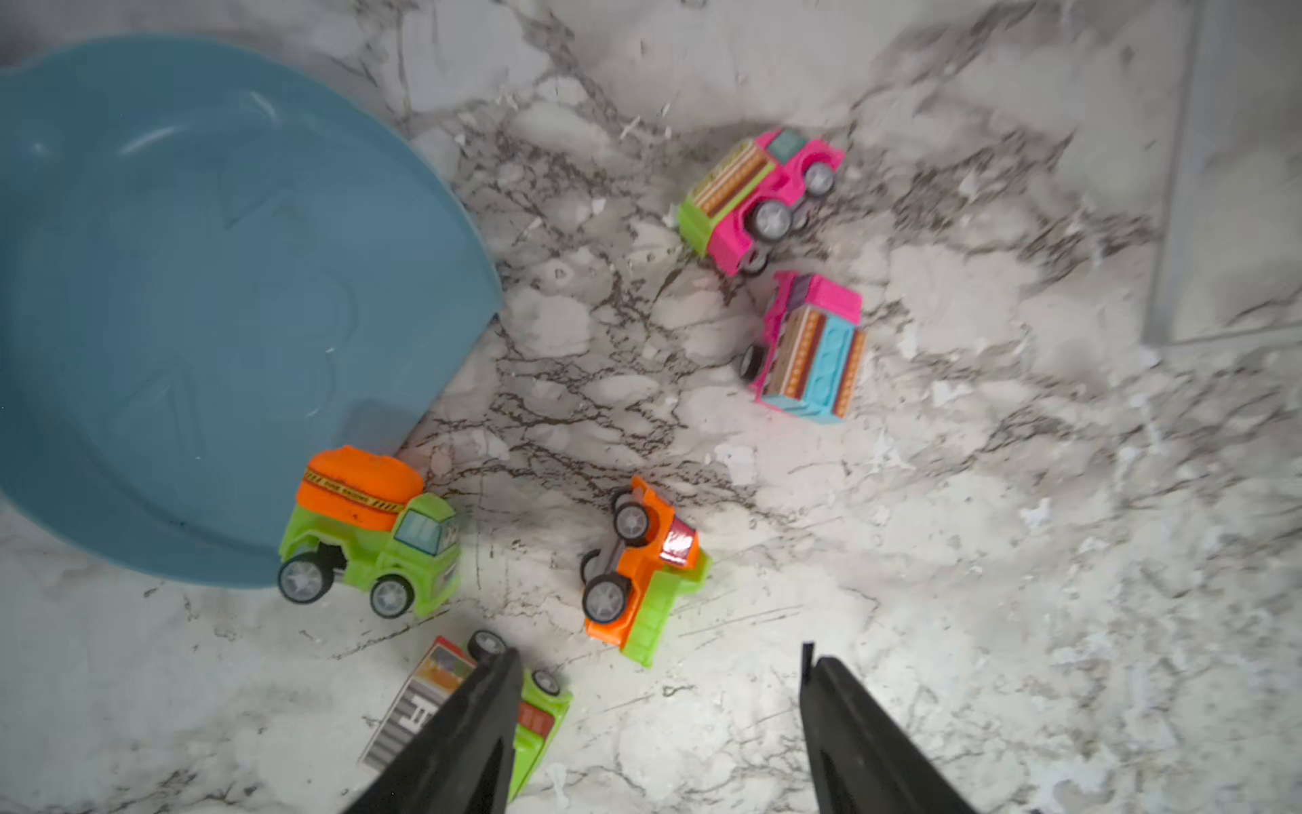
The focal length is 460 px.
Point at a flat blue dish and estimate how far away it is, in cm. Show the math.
Position in the image: (175, 302)
Endpoints: (189, 581), (269, 61)
Apparent span = sqrt((269 - 189)**2 + (581 - 61)**2) = 526 px
True span ~ 15.0 cm
Distance = focal length * true span / apparent span = 460 * 15.0 / 526 = 13.1 cm
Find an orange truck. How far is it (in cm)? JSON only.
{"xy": [641, 571], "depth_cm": 14.1}
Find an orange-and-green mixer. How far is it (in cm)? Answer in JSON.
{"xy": [369, 533], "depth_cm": 13.3}
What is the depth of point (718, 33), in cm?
17.5
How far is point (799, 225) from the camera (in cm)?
17.2
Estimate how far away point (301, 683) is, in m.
0.150
